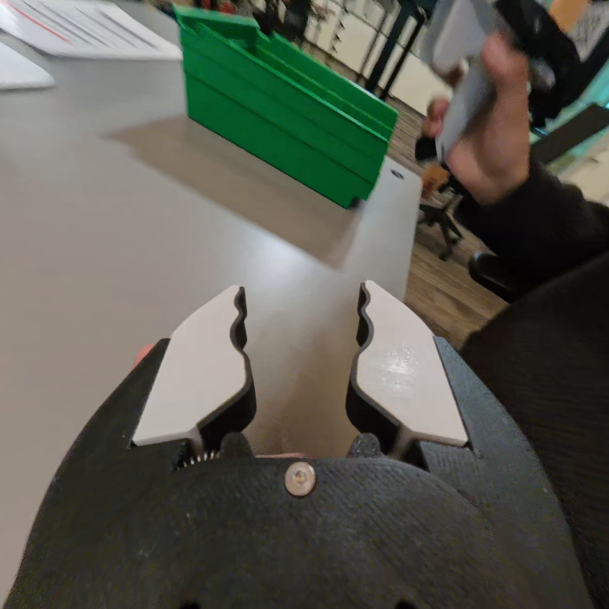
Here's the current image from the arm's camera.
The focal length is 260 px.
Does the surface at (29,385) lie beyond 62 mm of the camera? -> yes
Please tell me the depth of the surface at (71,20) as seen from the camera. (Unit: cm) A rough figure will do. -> About 40 cm.
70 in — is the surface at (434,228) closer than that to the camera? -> no
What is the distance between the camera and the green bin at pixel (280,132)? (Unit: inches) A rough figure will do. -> Depth: 13 in.
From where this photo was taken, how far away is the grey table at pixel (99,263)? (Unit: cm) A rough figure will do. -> I'd say 19 cm.
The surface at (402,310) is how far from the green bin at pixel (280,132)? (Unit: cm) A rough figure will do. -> The distance is about 33 cm.
